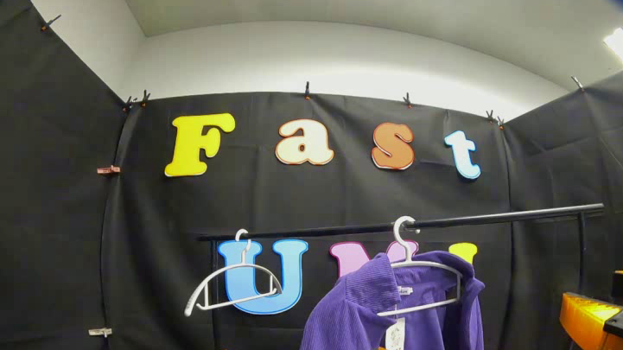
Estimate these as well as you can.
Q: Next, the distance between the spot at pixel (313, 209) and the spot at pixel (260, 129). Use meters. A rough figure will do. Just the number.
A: 0.5
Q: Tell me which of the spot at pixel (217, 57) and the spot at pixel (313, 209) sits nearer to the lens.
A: spot at pixel (313, 209)
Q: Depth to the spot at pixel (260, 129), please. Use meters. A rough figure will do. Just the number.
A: 1.2
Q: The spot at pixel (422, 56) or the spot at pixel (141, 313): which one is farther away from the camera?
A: spot at pixel (422, 56)
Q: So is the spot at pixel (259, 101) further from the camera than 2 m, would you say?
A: no
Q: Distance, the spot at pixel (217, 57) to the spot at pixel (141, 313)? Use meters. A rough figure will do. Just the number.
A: 1.7
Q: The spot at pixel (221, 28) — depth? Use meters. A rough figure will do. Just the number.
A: 1.8
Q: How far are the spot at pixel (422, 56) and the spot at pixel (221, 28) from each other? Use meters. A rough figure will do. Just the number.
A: 1.5
